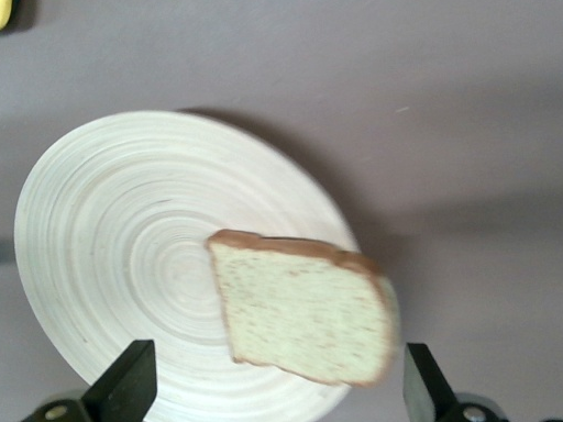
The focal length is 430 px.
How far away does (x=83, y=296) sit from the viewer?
0.401 meters

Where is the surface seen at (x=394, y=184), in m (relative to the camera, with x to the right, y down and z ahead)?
(0.083, -0.020, 0.307)

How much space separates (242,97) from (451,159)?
157 millimetres

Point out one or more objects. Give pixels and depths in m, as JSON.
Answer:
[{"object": "bread", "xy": [304, 310], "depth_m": 0.297}, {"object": "plate", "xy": [112, 219], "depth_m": 0.366}]

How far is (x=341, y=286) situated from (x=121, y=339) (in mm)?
243

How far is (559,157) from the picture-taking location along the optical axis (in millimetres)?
270

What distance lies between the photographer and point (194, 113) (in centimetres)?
33.0

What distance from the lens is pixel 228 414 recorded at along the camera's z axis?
401mm

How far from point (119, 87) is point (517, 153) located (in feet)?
0.978

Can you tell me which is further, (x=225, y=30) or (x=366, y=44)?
(x=225, y=30)

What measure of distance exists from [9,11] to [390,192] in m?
0.314

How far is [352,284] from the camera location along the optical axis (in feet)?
0.870

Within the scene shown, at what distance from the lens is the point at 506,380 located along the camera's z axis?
1.112 ft

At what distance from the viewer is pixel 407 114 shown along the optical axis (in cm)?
28.7

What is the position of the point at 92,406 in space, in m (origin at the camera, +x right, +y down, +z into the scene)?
(-0.050, 0.052, 0.118)

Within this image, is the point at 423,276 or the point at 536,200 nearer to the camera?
the point at 536,200

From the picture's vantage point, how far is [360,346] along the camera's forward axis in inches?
11.01

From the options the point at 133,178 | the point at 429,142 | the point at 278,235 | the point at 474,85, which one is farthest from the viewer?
the point at 133,178
